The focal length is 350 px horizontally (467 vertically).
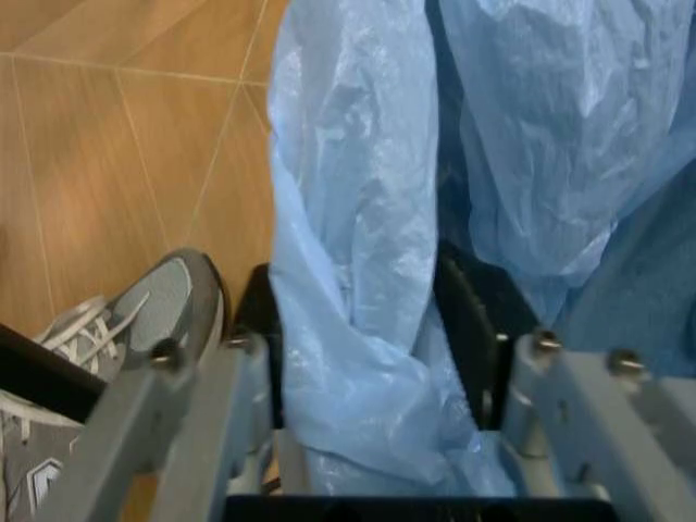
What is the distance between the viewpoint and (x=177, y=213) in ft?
1.322

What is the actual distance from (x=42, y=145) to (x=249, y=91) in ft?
0.950

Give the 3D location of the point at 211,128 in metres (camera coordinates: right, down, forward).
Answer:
(-0.166, -0.122, 0.433)

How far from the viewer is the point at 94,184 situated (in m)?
0.435

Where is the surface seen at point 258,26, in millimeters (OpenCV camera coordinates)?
(-118, -236, 471)

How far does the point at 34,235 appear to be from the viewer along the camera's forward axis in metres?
0.422

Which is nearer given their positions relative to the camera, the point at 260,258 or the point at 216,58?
the point at 260,258

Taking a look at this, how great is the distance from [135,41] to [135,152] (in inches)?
5.97

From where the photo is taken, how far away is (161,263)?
34.4cm

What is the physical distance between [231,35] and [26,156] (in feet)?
0.977

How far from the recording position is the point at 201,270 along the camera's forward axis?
0.329 m

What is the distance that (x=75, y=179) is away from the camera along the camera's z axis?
0.441m

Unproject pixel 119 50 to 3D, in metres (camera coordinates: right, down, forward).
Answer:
(-0.325, -0.226, 0.501)

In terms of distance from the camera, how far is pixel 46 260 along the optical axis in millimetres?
408

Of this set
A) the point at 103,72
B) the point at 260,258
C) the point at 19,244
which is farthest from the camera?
the point at 103,72

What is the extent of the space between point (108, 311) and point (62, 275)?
0.146 meters

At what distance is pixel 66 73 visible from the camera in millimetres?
503

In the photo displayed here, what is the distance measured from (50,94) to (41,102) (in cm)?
1.4

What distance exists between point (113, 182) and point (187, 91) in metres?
0.125

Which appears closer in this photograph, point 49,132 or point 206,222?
point 206,222

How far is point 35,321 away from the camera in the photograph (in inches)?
15.21

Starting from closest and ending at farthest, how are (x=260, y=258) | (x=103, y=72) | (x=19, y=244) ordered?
(x=260, y=258) < (x=19, y=244) < (x=103, y=72)

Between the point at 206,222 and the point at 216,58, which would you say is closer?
the point at 206,222
